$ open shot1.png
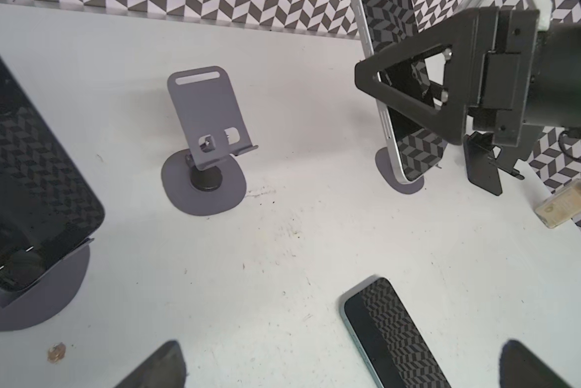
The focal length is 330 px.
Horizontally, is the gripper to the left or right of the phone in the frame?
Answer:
left
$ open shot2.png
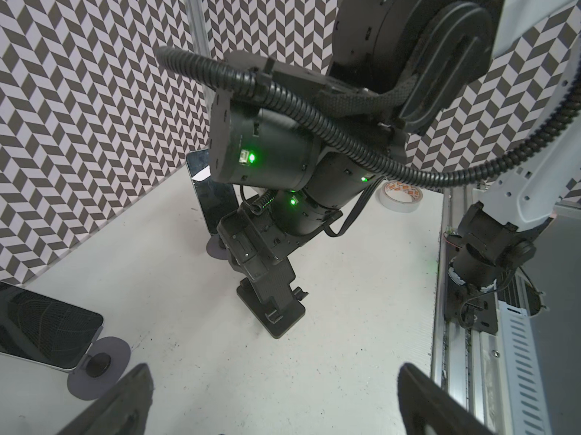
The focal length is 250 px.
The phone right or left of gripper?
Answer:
left
